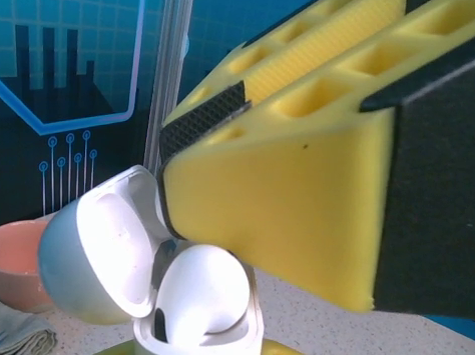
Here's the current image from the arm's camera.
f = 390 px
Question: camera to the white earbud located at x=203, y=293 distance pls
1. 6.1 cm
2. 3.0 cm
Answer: 1.

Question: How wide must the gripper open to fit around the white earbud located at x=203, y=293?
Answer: 1.5 cm

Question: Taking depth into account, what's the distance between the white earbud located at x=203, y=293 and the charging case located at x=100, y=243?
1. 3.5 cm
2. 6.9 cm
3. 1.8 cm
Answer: 3.

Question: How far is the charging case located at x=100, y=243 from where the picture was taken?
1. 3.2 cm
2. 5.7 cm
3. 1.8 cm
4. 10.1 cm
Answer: 2.

